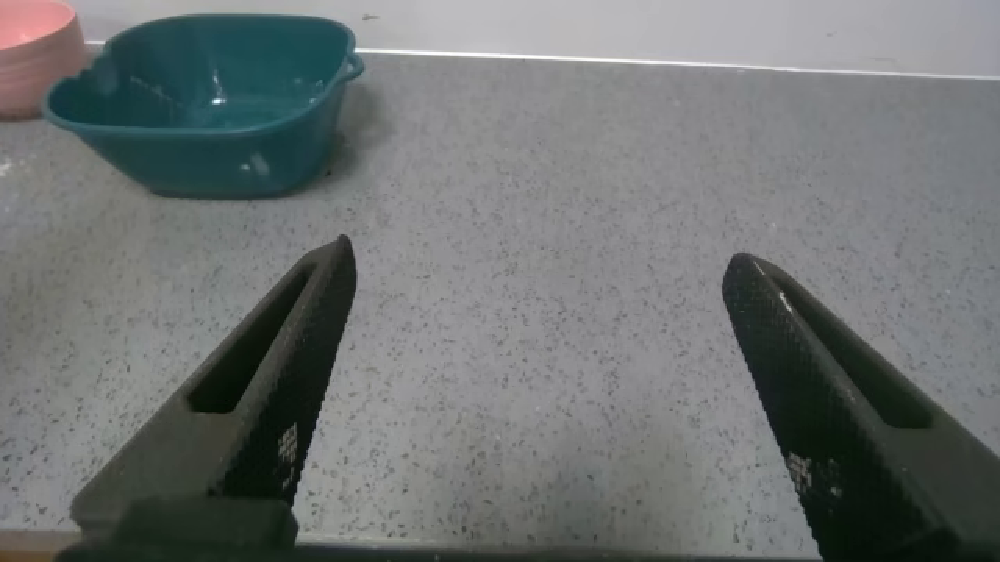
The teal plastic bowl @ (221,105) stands 7.8 cm high.
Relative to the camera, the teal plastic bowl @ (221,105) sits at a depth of 51.1 cm.
